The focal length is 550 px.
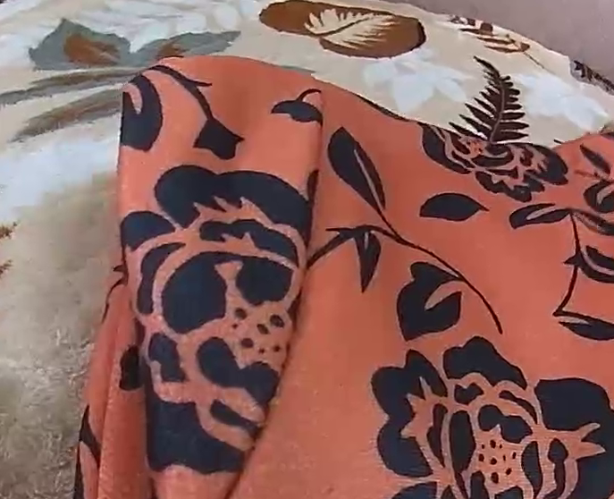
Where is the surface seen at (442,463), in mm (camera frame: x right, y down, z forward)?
(26, 39, 95)

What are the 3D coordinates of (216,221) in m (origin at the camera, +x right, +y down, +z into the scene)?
(-0.018, -0.006, 0.108)

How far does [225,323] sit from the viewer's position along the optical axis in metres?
0.094

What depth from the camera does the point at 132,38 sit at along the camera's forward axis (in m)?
0.312

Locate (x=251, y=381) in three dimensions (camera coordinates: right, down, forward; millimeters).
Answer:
(-9, 22, 89)

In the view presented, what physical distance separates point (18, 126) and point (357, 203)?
6.69 inches

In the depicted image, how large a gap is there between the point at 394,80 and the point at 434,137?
0.578ft

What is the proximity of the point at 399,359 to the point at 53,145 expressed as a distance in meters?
0.176

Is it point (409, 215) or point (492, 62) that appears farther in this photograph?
point (492, 62)

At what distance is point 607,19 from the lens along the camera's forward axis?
0.560 metres

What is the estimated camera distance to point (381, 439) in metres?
0.091

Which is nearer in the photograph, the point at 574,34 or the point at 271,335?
the point at 271,335

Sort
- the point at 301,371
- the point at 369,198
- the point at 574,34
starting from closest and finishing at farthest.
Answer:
the point at 301,371
the point at 369,198
the point at 574,34

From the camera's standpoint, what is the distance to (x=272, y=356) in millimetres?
93

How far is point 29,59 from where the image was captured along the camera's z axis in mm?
274

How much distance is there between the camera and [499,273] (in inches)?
5.80

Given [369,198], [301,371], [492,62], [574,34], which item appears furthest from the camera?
[574,34]

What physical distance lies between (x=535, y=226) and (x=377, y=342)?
9.0cm

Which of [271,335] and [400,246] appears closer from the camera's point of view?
[271,335]

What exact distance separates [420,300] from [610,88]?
1.912 feet

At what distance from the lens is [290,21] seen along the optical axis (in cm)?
38.5

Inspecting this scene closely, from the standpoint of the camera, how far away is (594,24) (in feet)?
1.849
